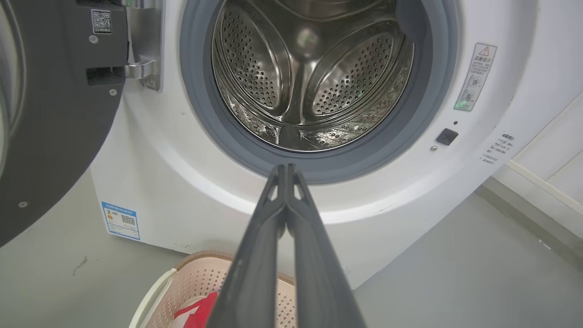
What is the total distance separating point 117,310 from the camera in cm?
42.3

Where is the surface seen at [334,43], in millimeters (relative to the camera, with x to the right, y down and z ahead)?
(125, -318, 619)

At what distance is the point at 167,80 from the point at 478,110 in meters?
0.425

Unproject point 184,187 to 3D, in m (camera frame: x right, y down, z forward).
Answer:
(-0.182, 0.051, 0.389)

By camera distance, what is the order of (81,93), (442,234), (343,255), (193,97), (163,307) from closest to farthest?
(81,93)
(193,97)
(163,307)
(343,255)
(442,234)

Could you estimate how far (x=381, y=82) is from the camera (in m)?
0.687

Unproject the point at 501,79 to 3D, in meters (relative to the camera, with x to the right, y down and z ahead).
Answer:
(0.263, -0.097, 0.266)

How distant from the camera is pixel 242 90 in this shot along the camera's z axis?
71.7cm

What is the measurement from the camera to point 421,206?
380 millimetres

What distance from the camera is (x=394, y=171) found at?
37.0 centimetres

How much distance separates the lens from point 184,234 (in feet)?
1.567

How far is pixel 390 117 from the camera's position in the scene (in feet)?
1.195

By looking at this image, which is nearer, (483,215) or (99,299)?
(99,299)

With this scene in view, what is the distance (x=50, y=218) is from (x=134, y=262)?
0.234 meters

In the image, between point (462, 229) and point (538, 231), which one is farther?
point (538, 231)

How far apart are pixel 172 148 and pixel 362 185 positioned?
12.82 inches

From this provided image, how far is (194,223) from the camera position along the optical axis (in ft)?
1.475

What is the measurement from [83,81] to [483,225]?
5.038 ft

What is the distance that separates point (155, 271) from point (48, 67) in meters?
0.464

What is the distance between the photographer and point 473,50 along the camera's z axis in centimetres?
25.6

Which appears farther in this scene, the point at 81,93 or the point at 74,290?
the point at 74,290

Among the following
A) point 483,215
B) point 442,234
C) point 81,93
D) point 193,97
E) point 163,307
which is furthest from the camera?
point 483,215

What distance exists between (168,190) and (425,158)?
0.436m
